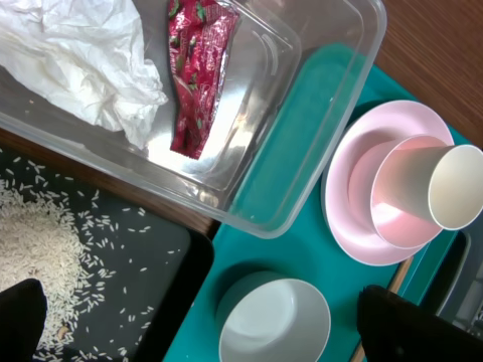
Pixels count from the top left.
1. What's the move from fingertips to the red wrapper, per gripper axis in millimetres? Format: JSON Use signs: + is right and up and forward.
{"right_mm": 1, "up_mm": 73, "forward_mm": 215}
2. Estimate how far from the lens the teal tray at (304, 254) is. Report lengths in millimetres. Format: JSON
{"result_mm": 365}
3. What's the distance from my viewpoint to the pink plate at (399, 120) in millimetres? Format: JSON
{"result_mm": 363}
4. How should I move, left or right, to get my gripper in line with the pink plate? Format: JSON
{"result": "right"}
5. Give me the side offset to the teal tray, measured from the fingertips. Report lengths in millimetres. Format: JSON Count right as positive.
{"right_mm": 113}
